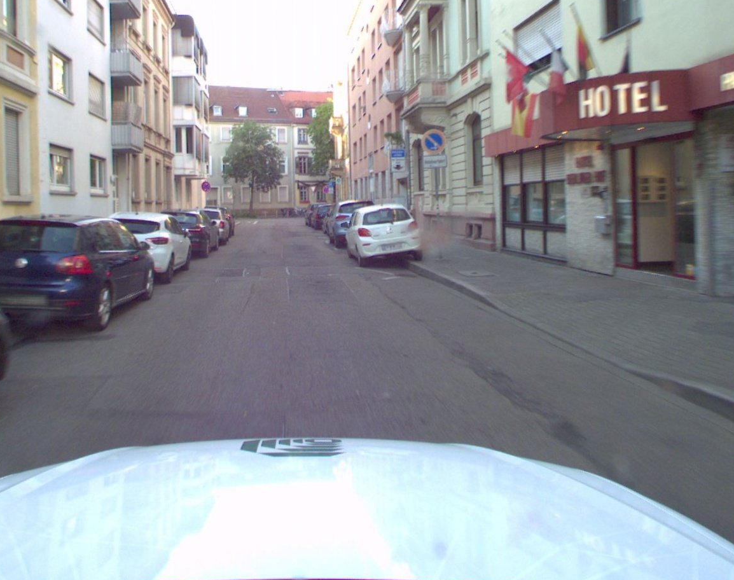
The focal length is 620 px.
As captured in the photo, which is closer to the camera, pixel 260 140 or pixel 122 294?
pixel 122 294

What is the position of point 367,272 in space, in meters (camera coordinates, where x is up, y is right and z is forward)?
(0.42, -0.06, 14.37)

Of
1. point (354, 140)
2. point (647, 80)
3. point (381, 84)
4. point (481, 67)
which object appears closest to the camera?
point (647, 80)

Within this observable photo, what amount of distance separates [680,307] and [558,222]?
650cm

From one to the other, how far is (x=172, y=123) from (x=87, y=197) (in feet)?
55.7

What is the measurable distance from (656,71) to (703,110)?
1128 mm

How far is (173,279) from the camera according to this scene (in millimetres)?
12768

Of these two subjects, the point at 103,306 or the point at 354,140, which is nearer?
the point at 103,306

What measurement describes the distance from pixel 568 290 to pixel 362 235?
6.28m

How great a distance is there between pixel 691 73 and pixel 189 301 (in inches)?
320

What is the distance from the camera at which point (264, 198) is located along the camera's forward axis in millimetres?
77588

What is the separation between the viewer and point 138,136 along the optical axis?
22483 mm

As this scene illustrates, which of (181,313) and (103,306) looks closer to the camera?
(103,306)

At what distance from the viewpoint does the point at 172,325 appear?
8.04m

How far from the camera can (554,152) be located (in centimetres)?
1370

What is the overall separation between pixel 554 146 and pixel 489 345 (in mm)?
7940

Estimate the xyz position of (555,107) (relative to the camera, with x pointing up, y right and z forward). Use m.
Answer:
(2.80, 2.84, 9.71)

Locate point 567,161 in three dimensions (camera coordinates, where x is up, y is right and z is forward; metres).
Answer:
(2.61, 3.94, 12.90)

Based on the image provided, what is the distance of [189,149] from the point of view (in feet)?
122

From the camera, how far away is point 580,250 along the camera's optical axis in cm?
1271

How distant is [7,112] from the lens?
509 inches

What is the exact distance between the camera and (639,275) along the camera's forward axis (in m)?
11.0

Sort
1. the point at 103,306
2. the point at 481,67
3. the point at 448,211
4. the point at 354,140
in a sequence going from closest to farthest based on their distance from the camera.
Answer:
the point at 103,306
the point at 481,67
the point at 448,211
the point at 354,140
